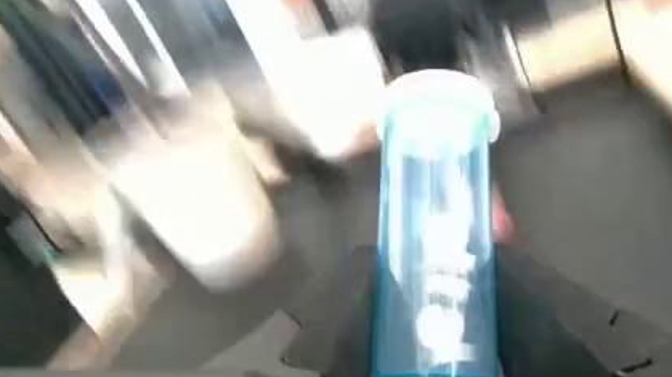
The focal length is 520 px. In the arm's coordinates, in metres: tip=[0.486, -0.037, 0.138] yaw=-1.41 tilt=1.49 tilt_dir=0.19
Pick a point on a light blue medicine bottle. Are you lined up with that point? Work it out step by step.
Light blue medicine bottle: pixel (435, 244)
Going straight down, the gripper lands at: (429, 261)
Error right in the image ≈ 0.004 m
Error up in the image ≈ -0.013 m, after correcting for the viewing angle (in raw pixels, the point is above the landing spot)
Image right, in the arm's axes = (cos(yaw), sin(yaw)) = (cos(-1.41), sin(-1.41)) = (0.160, -0.987)
Image up, in the arm's axes = (-sin(yaw), cos(yaw)) = (0.987, 0.160)
Move = error right · image right + error up · image up = 0.004 · (0.160, -0.987) + (-0.013) · (0.987, 0.160) = (-0.012, -0.006) m
Target = tip + move = (0.486, -0.037) + (-0.012, -0.006) = (0.474, -0.043) m
Length of the move = √((-0.012)² + (-0.006)²) = 0.013 m
Lined up (within 0.02 m)? 0.013 < 0.02, so yes
